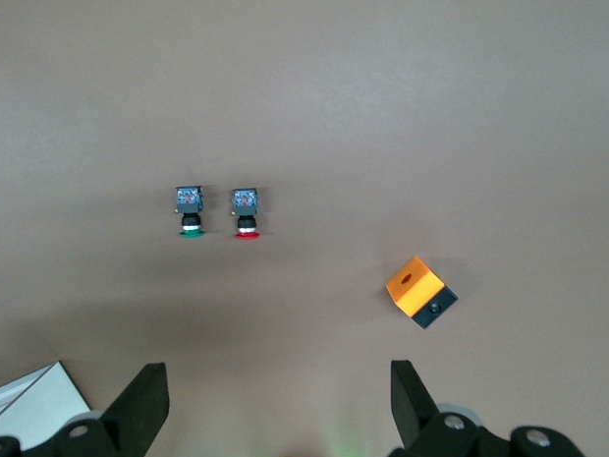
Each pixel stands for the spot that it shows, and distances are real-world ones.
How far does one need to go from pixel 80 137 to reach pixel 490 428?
0.89m

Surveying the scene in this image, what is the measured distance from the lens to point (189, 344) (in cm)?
67.3

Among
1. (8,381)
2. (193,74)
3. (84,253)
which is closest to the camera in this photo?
(193,74)

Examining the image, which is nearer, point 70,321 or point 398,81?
point 398,81

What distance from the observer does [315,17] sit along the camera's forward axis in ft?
1.78

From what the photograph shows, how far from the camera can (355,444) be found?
0.73 meters

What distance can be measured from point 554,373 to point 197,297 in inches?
25.95

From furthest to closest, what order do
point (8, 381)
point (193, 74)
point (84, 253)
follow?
point (8, 381) → point (84, 253) → point (193, 74)

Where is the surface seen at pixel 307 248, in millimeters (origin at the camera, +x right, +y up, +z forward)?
(6, -32, 629)

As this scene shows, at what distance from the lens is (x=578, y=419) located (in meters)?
0.71

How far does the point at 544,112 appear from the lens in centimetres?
57.5

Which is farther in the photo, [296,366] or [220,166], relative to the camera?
[296,366]

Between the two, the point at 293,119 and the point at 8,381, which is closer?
the point at 293,119

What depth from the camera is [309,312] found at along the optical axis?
65.8 centimetres

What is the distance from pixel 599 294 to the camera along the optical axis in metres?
0.65

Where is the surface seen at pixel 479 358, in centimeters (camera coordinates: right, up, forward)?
(31.7, -23.4, 68.1)

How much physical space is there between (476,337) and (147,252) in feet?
1.93

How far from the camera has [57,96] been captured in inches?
22.44

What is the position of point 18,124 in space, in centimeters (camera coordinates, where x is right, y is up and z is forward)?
(-44.0, 16.0, 58.0)

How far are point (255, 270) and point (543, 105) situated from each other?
518mm

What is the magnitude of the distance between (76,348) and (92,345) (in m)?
0.03

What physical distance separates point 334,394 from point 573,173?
1.810ft

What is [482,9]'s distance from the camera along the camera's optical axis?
539mm
